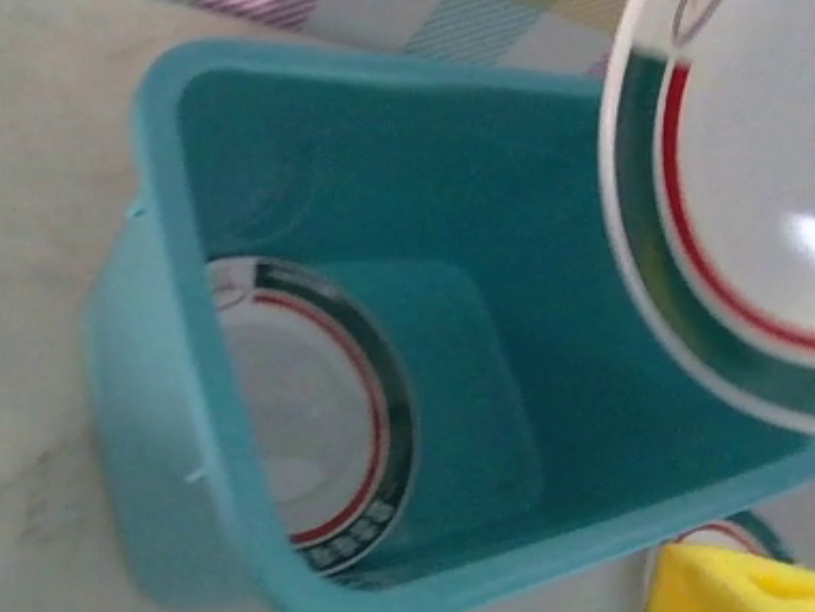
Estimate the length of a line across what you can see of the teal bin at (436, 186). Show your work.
Actual size ≈ 22.2 cm
Edges: (314, 49), (509, 593)
Size in pixels = √((509 − 314)² + (593 − 49)²) = 578 px
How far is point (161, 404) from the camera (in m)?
0.323
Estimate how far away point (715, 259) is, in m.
0.232
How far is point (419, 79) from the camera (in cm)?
37.6
